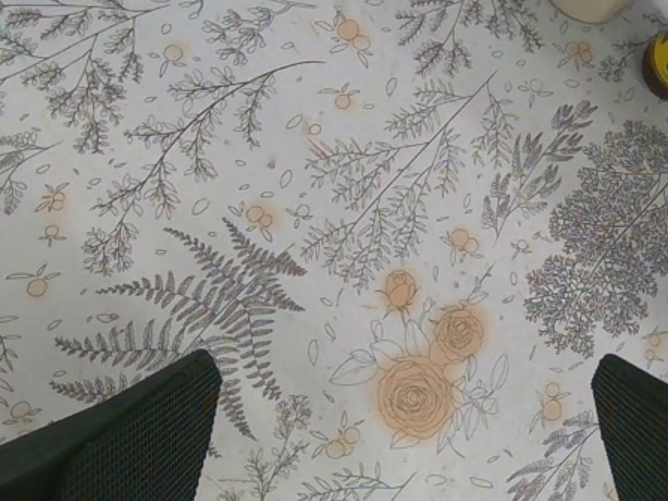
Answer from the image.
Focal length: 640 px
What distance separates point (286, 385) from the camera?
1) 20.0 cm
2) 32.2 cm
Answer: 2) 32.2 cm
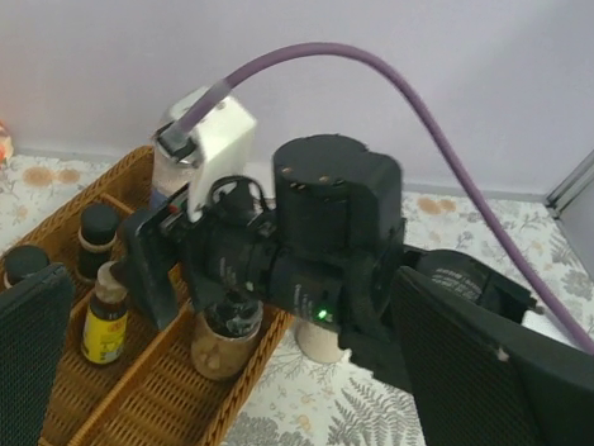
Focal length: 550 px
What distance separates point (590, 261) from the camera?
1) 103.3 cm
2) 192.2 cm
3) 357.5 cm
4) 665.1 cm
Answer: 1) 103.3 cm
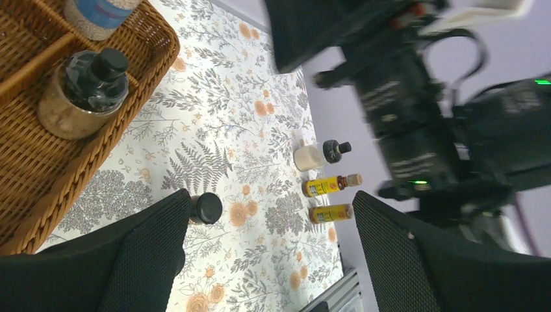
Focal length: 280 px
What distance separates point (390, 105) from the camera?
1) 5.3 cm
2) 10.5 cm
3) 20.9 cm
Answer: 3) 20.9 cm
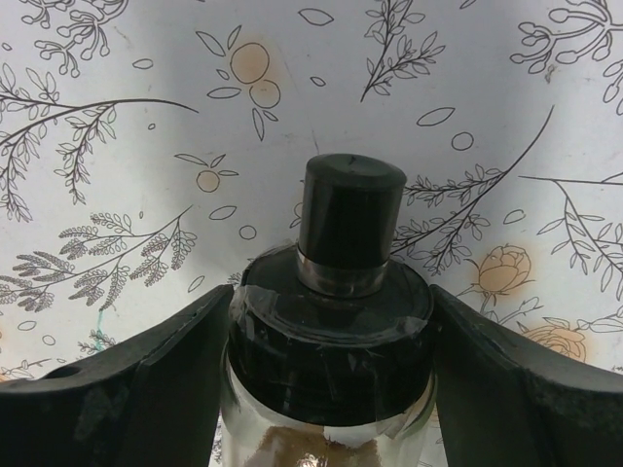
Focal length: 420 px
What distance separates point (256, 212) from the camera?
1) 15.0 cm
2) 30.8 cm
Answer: 1) 15.0 cm
